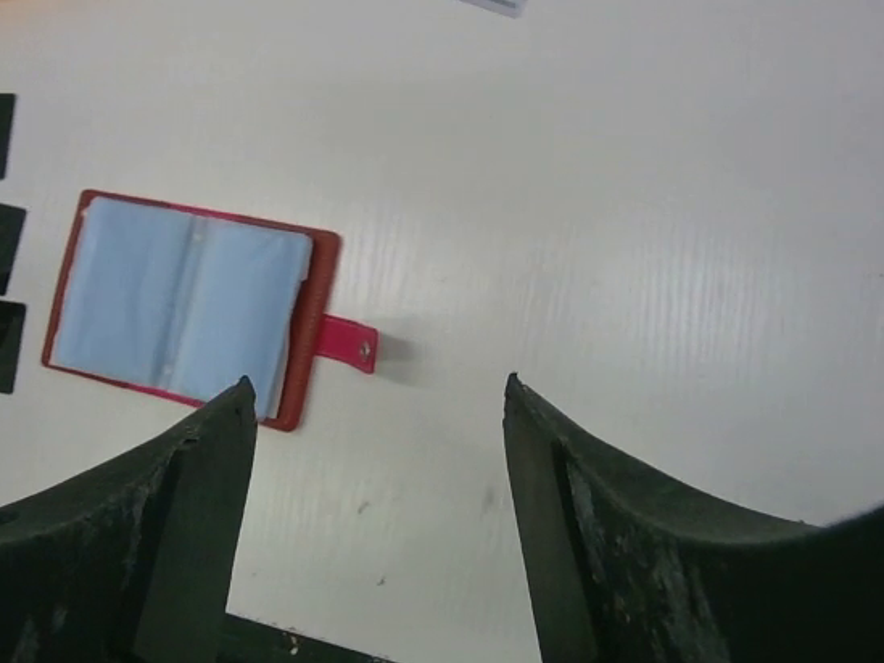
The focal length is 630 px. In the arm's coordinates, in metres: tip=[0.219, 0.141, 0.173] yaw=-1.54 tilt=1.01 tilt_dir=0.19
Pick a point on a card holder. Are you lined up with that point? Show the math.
Card holder: pixel (182, 300)
Where the gripper would land if it went straight down: (470, 398)
Gap right in the image ≈ -0.147 m
Gap up in the image ≈ 0.053 m
Image right, in the arm's axes = (cos(yaw), sin(yaw)) = (cos(-1.54), sin(-1.54)) = (0.031, -1.000)
Image up, in the arm's axes = (-sin(yaw), cos(yaw)) = (1.000, 0.031)
Move = gap right × image right + gap up × image up = -0.147 × (0.031, -1.000) + 0.053 × (1.000, 0.031) = (0.048, 0.149) m
Goal = tip + move = (0.219, 0.141) + (0.048, 0.149) = (0.267, 0.290) m
Length of the move = √(0.048² + 0.149²) = 0.157 m
Lined up (within 0.02 m)? 0.157 ≥ 0.02, so no
